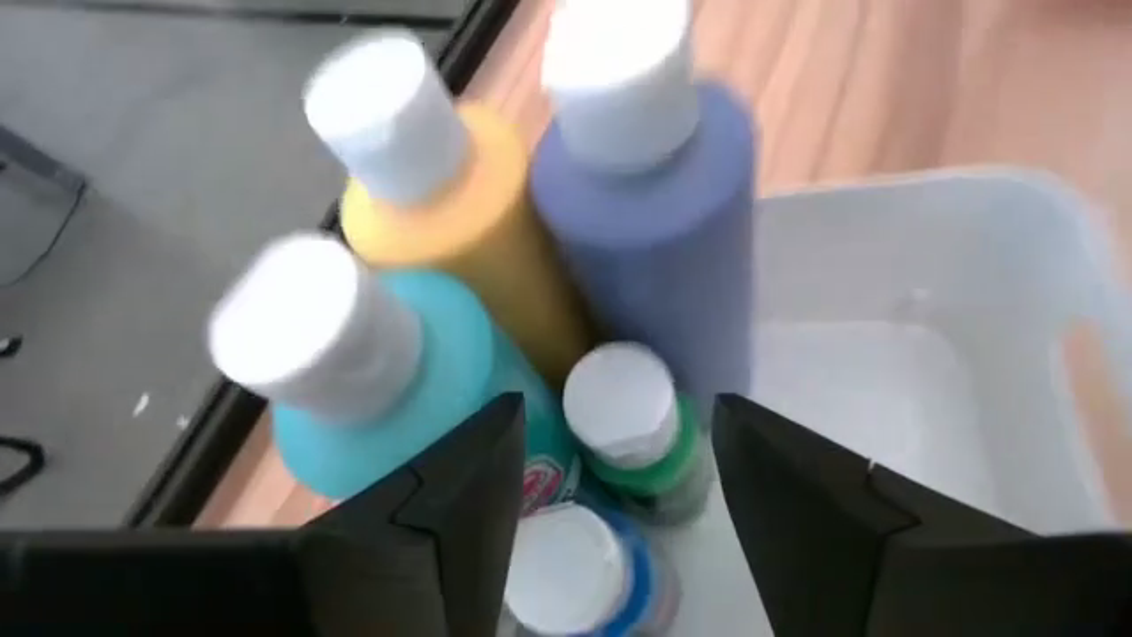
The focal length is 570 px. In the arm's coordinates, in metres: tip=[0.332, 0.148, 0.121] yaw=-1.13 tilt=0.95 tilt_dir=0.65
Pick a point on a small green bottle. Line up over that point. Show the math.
Small green bottle: at (628, 425)
Going straight down, the gripper lands at: (661, 496)
Error right in the picture ≈ -0.002 m
Error up in the picture ≈ 0.007 m
Picture right, in the arm's axes = (cos(yaw), sin(yaw)) = (cos(-1.13), sin(-1.13)) = (0.427, -0.904)
Picture up, in the arm's axes = (-sin(yaw), cos(yaw)) = (0.904, 0.427)
Move = error right × picture right + error up × picture up = -0.002 × (0.427, -0.904) + 0.007 × (0.904, 0.427) = (0.005, 0.005) m
Target = tip + move = (0.332, 0.148) + (0.005, 0.005) = (0.337, 0.153) m
Length of the move = √(0.005² + 0.005²) = 0.007 m
Already lined up (within 0.02 m)? 0.007 < 0.02, so yes
